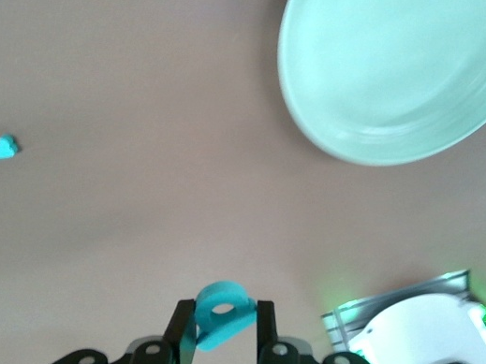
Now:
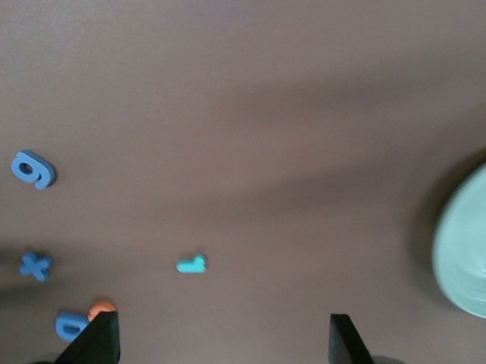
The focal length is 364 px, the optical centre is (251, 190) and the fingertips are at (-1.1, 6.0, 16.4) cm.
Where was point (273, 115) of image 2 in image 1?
out of view
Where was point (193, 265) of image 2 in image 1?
[0, 150]
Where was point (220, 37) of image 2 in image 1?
out of view
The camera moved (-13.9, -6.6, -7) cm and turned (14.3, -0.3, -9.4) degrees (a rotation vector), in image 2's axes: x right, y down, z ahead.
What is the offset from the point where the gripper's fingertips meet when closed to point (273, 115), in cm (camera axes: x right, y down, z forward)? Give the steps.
In image 1: out of view, so can't triangulate
Estimated depth ≈ 30.7 cm
Right of the camera = (x − centre x) × depth / focal length = (273 − 251) × 30.7 / 364 = 1.9 cm
Down from the camera = (y − centre y) × depth / focal length = (115 − 190) × 30.7 / 364 = -6.3 cm
From the fingertips = (right, down, depth) − fingertips = (1.9, -6.3, 30.7) − (-1.1, 6.0, 16.4) = (3.0, -12.3, 14.3) cm
Is that point where the fingertips would close? no
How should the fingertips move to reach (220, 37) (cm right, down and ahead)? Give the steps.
In image 1: out of view, so can't triangulate
Estimated depth ≈ 28.2 cm
Right of the camera = (x − centre x) × depth / focal length = (220 − 251) × 28.2 / 364 = -2.4 cm
Down from the camera = (y − centre y) × depth / focal length = (37 − 190) × 28.2 / 364 = -11.9 cm
From the fingertips = (right, down, depth) − fingertips = (-2.4, -11.9, 28.2) − (-1.1, 6.0, 16.4) = (-1.3, -17.9, 11.8) cm
Is that point where the fingertips would close? no
